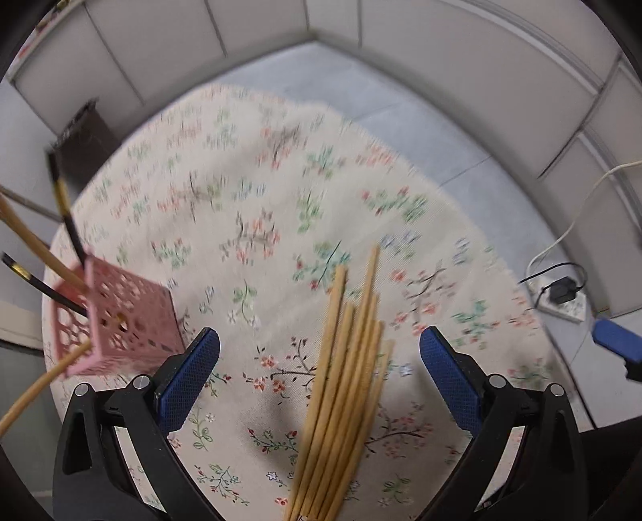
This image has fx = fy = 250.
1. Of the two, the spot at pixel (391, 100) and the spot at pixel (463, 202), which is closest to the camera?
It looks like the spot at pixel (463, 202) is nearer.
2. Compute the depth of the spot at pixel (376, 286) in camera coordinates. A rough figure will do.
Depth: 19 cm.
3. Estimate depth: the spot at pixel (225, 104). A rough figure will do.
28 cm, roughly.
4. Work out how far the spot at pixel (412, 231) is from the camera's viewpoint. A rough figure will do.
19 cm, roughly.
